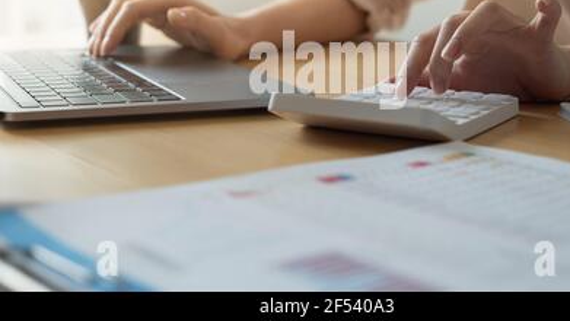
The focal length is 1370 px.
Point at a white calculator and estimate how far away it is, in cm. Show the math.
Position in the image: (400, 113)
Opposite edges: (271, 110), (516, 113)
Size in the image = sqrt((516 - 271)^2 + (113 - 110)^2) = 245 px
Actual size ≈ 19.0 cm
Depth = focal length * actual size / size in the image = 1370 * 19.0 / 245 = 106.2 cm
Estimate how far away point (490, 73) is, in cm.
121.2
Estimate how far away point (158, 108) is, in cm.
112.8
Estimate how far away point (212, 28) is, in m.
1.435
